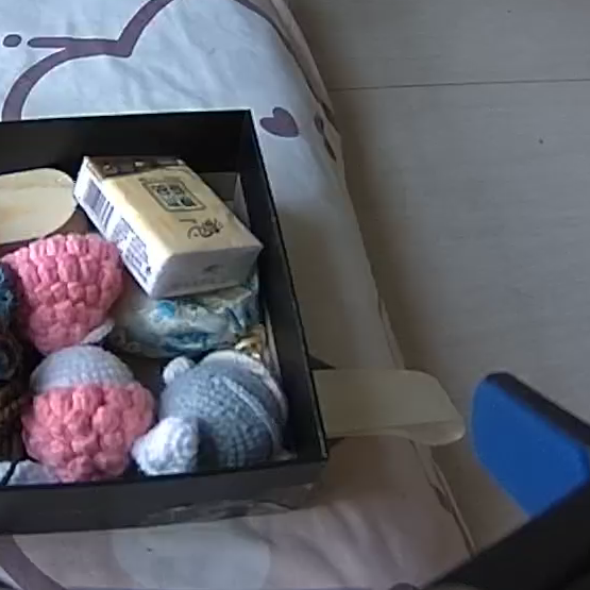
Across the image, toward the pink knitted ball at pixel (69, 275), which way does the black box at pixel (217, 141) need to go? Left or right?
left
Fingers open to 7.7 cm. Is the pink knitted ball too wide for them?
no
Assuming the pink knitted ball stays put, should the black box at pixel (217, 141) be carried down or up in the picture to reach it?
down
